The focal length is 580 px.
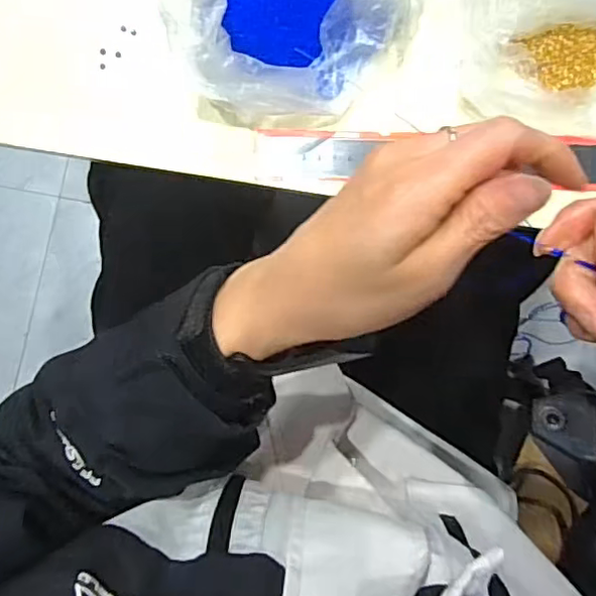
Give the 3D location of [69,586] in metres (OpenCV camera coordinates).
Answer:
(-0.086, 0.103, 0.227)

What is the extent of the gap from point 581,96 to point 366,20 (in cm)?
14.3

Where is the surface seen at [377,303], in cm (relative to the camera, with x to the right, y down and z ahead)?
(2.8, 0.0, 22.0)

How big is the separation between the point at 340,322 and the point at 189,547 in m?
0.135

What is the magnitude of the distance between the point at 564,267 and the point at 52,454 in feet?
0.825

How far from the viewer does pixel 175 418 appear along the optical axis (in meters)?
0.266

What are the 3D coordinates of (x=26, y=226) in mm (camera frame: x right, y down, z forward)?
(-425, -113, 858)

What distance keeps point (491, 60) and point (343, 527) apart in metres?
0.276

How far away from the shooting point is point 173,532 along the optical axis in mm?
294

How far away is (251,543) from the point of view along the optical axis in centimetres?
28.6

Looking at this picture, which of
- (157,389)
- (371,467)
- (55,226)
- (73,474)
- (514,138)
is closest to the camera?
(514,138)

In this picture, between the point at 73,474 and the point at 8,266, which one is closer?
the point at 73,474

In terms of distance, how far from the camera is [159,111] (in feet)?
1.235

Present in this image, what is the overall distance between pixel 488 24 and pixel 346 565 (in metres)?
0.305

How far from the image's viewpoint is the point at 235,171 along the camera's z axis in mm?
392

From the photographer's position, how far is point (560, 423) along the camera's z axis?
0.300 meters

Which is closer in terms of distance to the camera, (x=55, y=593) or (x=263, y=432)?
(x=55, y=593)

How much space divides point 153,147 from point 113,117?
0.114 feet

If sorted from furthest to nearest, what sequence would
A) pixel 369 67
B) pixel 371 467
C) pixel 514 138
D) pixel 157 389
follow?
pixel 371 467 > pixel 369 67 > pixel 157 389 > pixel 514 138

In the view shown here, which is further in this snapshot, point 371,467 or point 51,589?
point 371,467

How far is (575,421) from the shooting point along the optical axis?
0.297m

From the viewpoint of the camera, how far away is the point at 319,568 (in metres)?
0.277

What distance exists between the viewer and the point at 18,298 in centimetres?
86.1
